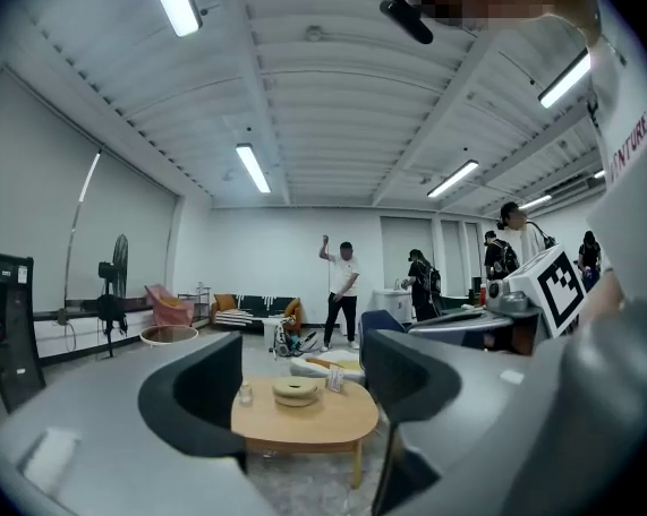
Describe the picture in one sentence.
A wide-angle view of a white-ceilinged room with several people standing around, a low wooden table in the middle, and chairs and a sofa toward the back.
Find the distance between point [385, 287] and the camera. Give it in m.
4.00
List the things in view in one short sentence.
There are people, a wooden table with a rounded beige object and small containers on it, chairs, a sofa, a fan, ceiling lights and a black-and-white square marker.
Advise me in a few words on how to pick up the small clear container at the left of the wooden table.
Grip its sides gently, keeping it upright.
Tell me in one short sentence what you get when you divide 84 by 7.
Dividing 84 by 7 gives 12.
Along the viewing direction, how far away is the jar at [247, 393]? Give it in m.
0.66
